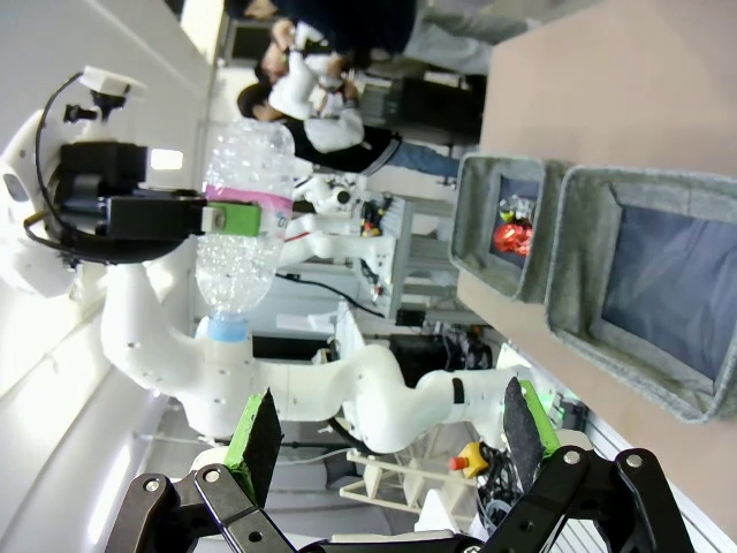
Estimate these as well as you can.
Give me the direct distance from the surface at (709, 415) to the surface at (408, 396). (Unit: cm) Close to 57.3 centimetres.
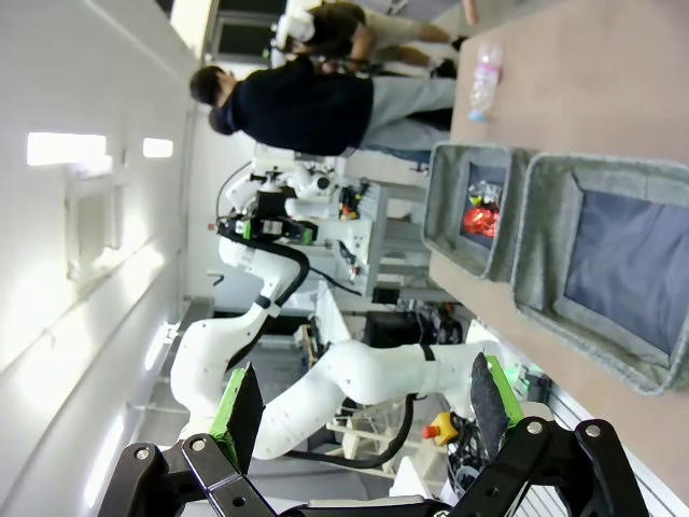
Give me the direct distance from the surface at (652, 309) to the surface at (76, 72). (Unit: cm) Close to 296.5 centimetres.
